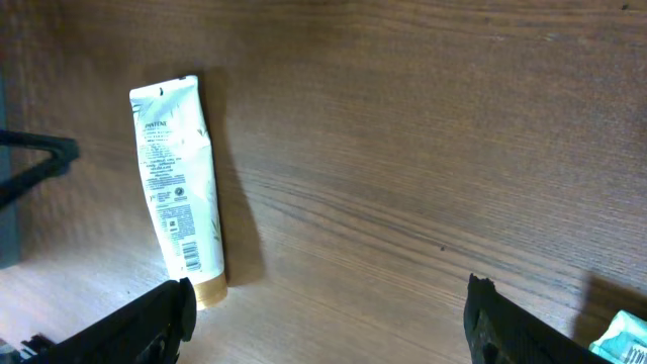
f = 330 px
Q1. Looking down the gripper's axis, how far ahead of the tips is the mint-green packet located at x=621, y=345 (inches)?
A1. roughly 2.6 inches

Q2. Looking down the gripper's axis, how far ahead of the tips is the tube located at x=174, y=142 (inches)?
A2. roughly 8.7 inches

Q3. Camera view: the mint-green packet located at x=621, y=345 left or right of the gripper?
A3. right

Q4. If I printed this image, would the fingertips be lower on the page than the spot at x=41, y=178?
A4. yes

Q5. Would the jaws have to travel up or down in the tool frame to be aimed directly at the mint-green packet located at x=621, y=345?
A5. down

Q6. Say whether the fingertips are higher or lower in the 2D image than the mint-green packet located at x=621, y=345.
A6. higher

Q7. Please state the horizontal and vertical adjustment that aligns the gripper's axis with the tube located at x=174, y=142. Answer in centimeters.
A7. left: 13.9 centimeters; down: 2.3 centimeters

